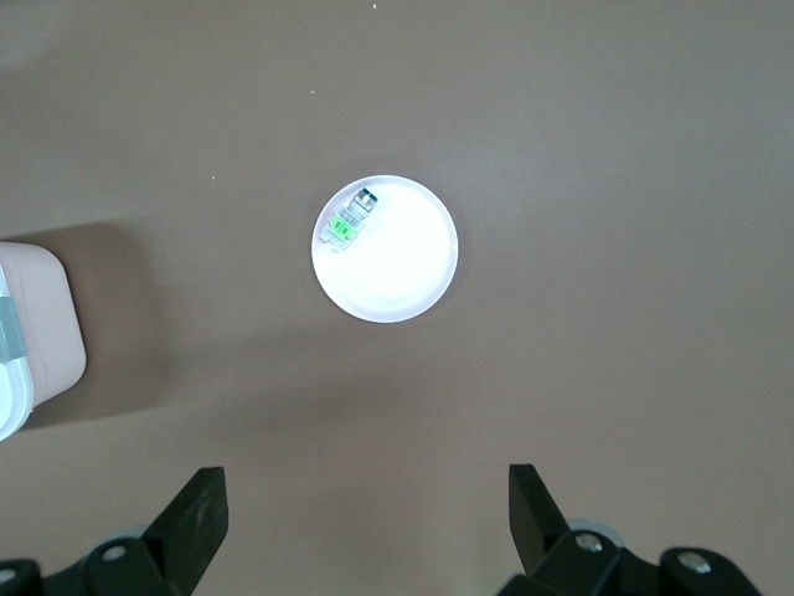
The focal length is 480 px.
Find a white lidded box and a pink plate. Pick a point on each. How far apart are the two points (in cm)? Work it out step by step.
White lidded box: pixel (31, 335), depth ≈ 52.3 cm
Pink plate: pixel (403, 267), depth ≈ 62.0 cm
Gap in the image plane ≈ 41.8 cm
Depth gap = 62.0 − 52.3 = 9.7 cm
Distance = √(gap in the image plane² + depth gap²) = √(41.8² + 9.7²) = 42.9 cm
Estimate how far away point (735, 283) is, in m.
0.62
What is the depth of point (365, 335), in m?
0.63
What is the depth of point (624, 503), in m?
0.66
